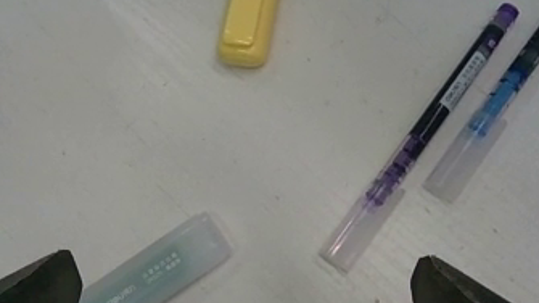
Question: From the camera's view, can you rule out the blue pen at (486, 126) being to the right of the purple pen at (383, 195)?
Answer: no

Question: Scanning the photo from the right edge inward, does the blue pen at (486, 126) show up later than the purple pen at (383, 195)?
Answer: no

